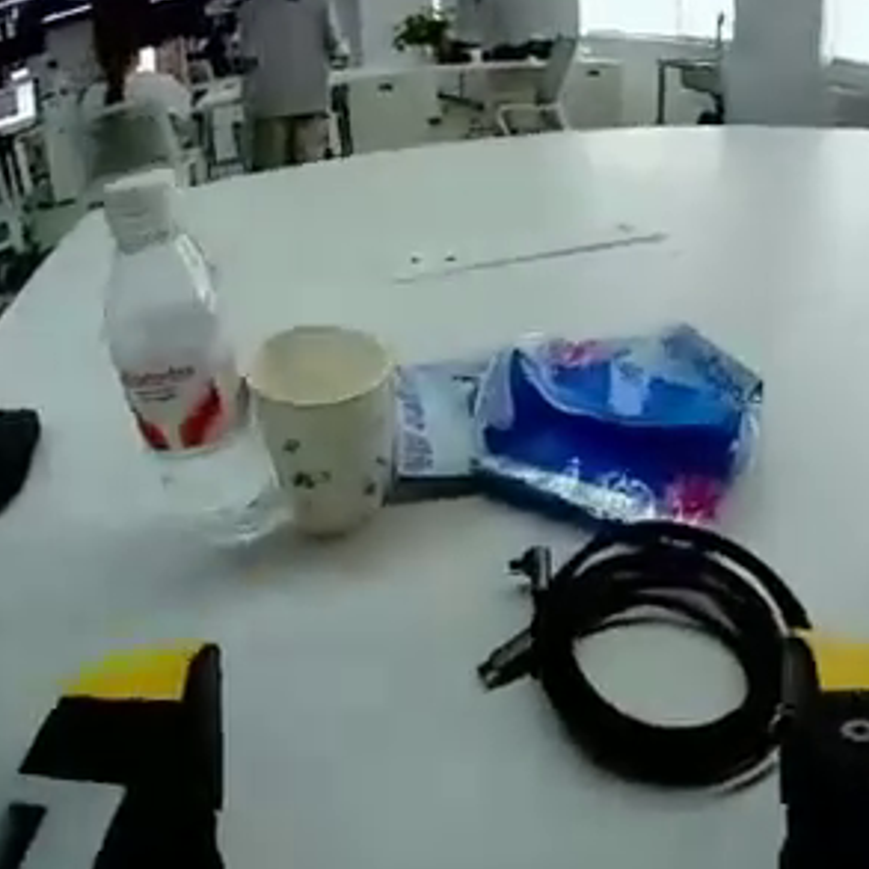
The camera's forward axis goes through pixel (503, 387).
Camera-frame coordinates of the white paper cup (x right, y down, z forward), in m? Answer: -0.086, 0.004, 0.289
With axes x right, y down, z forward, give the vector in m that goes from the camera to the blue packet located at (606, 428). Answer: 0.051, 0.028, 0.302
